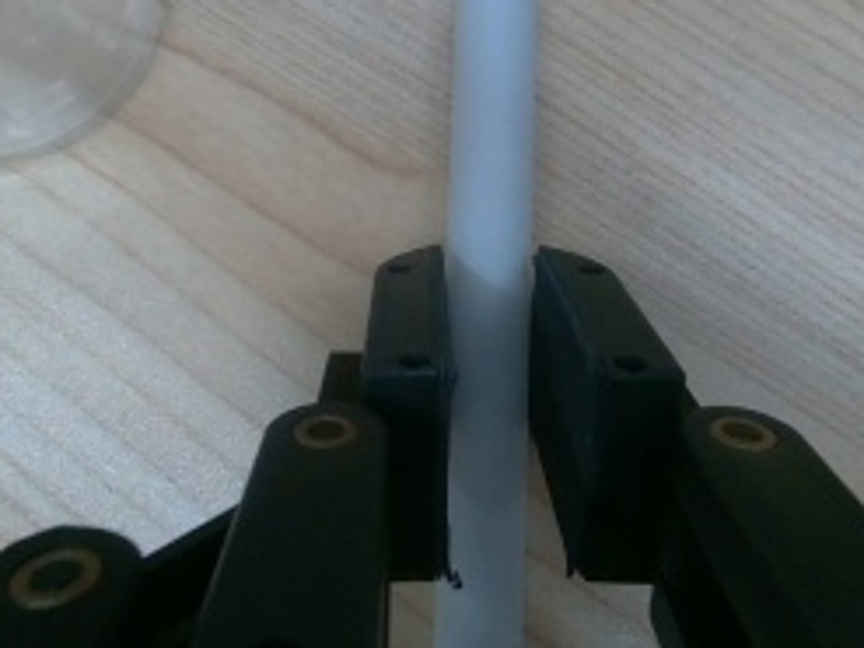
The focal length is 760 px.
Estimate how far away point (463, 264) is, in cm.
9.2
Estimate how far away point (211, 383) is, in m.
0.11
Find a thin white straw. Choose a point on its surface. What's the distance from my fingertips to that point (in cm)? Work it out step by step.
Where the fingertips would meet: pixel (471, 323), depth ≈ 11.2 cm
Thin white straw: pixel (487, 85), depth ≈ 9.2 cm
Forward = object depth − fingertip depth = 9.2 − 11.2 = -2.0 cm
Right of the fingertips ≈ 0.0 cm
Down from the fingertips ≈ -3.0 cm
Distance = √(forward² + right² + down²) = √((-2.0)² + 0.0² + (-3.0)²) = 3.6 cm
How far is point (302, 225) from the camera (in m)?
0.12
